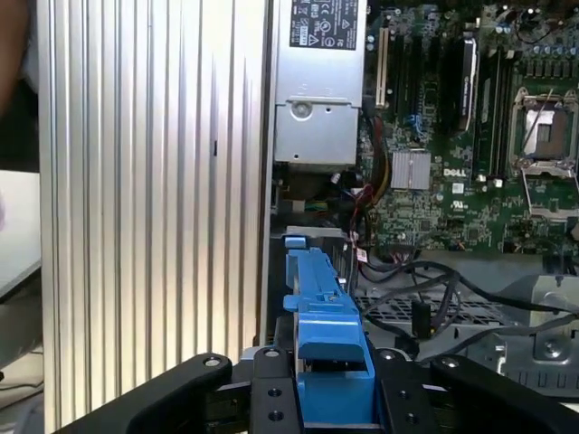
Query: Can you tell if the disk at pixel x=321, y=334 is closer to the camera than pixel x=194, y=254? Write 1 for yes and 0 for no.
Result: 1
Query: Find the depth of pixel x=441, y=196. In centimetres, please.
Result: About 41.2cm.
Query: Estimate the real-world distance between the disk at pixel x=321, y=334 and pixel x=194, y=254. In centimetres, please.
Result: About 37.7cm.
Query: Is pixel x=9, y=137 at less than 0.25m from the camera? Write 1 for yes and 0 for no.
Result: 0
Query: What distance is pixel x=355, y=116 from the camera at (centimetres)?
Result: About 27.1cm.
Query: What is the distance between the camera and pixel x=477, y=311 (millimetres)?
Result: About 391mm.
